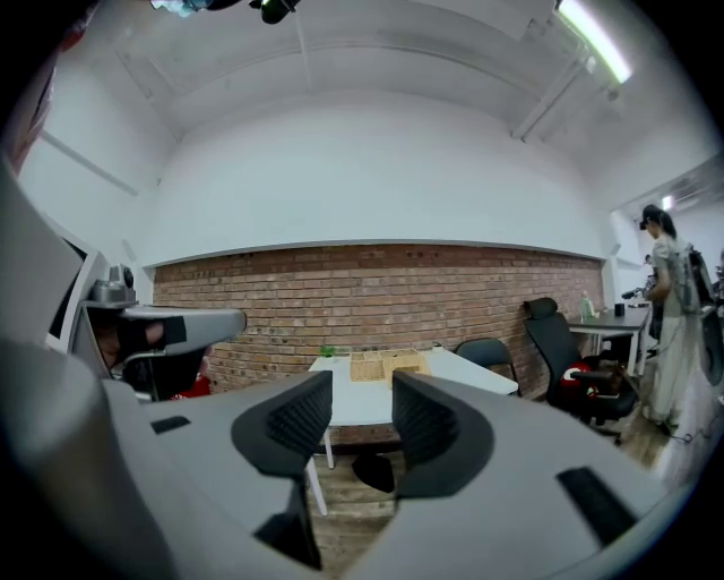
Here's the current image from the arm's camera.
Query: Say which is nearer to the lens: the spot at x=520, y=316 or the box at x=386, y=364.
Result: the box at x=386, y=364
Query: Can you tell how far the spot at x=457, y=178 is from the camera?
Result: 97.3cm
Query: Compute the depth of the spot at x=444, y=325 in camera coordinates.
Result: 102.0cm
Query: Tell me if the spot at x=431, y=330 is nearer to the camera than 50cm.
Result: no
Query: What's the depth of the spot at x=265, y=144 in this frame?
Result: 94.4cm
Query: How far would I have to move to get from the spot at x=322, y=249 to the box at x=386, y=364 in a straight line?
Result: 76.4cm
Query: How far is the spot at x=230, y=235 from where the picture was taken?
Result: 89.0cm
